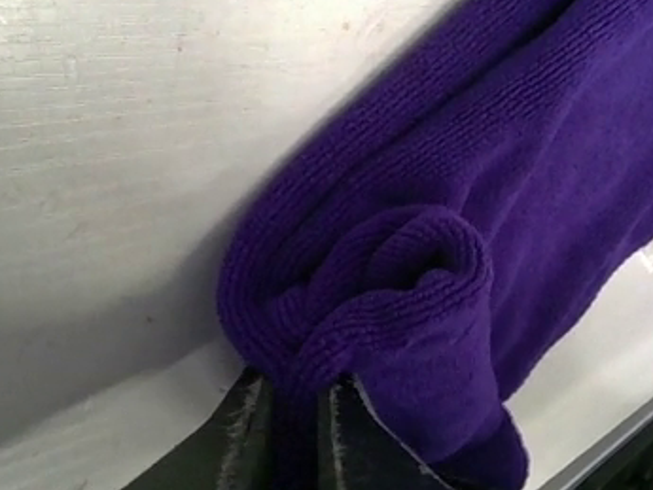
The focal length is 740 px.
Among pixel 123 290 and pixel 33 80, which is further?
pixel 123 290

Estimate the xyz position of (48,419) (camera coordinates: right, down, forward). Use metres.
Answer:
(-0.051, 0.032, 0.137)

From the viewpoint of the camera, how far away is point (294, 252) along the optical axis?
0.489 feet

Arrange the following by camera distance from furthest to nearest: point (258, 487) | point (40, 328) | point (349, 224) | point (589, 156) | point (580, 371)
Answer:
1. point (580, 371)
2. point (589, 156)
3. point (349, 224)
4. point (40, 328)
5. point (258, 487)

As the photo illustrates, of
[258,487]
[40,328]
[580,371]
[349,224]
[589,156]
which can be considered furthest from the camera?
[580,371]

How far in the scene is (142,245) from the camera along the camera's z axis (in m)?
0.133

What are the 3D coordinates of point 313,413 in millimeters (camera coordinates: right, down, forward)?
(-2, 30, 133)

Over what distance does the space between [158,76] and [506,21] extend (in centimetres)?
8.6

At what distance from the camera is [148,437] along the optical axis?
15.9cm

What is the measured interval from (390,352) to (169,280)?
4.4 centimetres

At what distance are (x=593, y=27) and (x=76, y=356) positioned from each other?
0.136 m

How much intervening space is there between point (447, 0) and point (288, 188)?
54 mm

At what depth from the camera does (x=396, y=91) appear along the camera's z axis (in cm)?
15.4

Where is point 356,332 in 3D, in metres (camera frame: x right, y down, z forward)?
(0.006, 0.016, 0.138)

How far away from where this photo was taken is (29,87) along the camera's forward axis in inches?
4.14

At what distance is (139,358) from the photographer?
146 millimetres

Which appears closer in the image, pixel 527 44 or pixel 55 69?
pixel 55 69

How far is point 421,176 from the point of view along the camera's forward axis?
0.157 metres

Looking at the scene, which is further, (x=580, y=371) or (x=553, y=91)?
(x=580, y=371)

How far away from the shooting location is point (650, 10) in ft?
0.602

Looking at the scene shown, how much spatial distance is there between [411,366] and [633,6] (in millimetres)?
105

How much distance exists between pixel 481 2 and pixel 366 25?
0.034 meters

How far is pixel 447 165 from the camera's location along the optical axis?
0.159 m
